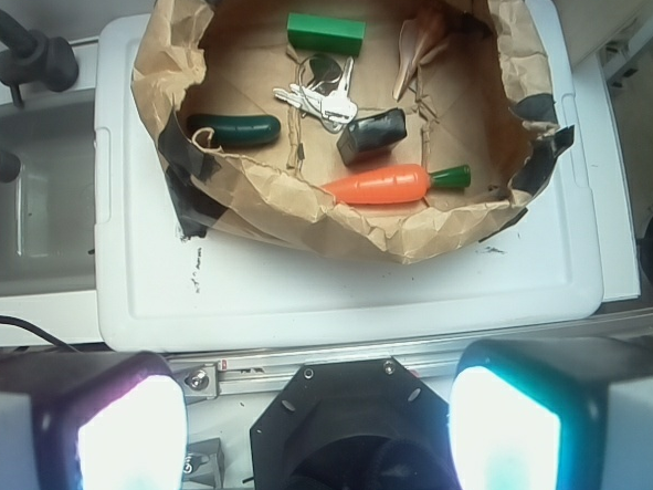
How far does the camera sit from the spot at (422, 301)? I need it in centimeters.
28.4 centimeters.
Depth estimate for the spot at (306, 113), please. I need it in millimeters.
Roughly 294 millimeters.
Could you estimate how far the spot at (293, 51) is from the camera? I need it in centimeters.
Close to 29.3 centimeters.
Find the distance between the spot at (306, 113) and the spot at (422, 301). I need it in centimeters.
Just about 17.5 centimeters.
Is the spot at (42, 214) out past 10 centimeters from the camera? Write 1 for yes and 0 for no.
1
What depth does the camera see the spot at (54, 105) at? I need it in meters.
About 0.290 meters.
